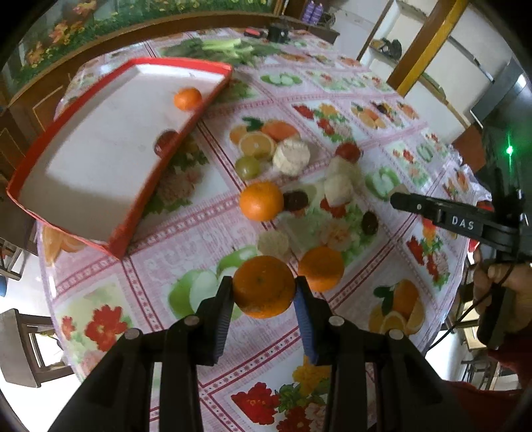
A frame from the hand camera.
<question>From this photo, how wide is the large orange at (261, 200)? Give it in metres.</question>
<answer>roughly 0.034 metres</answer>
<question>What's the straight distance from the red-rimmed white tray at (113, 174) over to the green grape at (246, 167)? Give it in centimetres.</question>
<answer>roughly 12.9 centimetres</answer>
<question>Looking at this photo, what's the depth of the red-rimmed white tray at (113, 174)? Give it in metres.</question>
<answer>roughly 0.151 metres</answer>
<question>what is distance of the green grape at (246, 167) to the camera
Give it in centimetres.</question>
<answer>roughly 17.6 centimetres</answer>
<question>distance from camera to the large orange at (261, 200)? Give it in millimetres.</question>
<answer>roughly 152 millimetres</answer>
